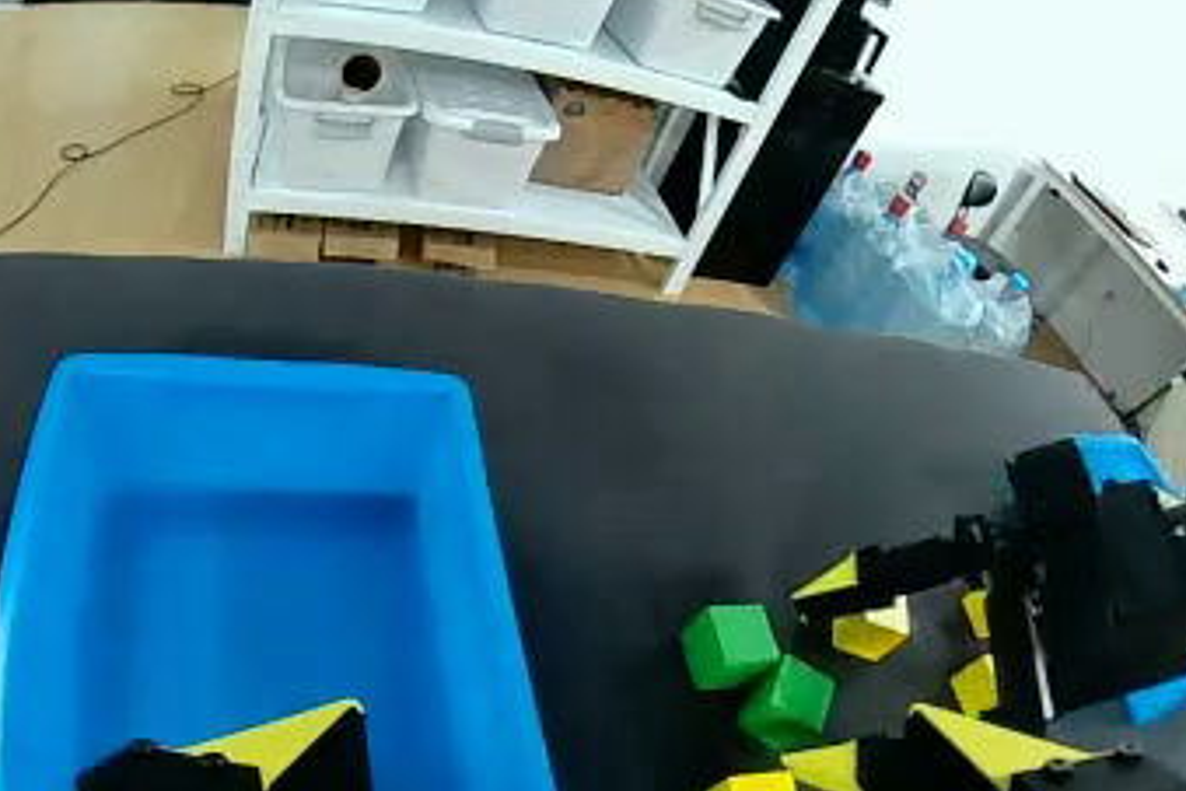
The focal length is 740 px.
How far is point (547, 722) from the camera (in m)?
0.283
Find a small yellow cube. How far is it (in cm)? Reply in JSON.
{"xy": [974, 691], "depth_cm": 36.8}
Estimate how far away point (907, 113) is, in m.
2.224
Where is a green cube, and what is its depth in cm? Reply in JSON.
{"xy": [725, 642], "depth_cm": 31.1}
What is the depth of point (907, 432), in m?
0.542
